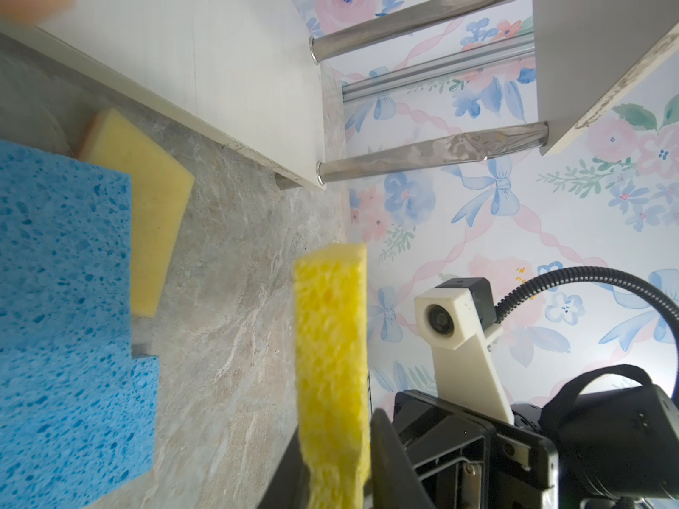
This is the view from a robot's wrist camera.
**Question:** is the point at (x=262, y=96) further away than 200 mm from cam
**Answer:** Yes.

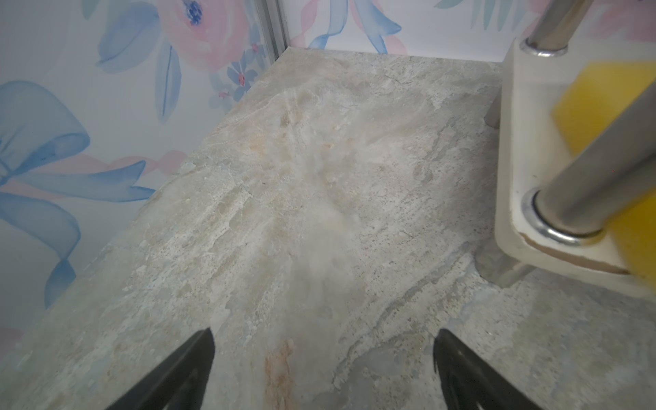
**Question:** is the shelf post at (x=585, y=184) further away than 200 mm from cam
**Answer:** No.

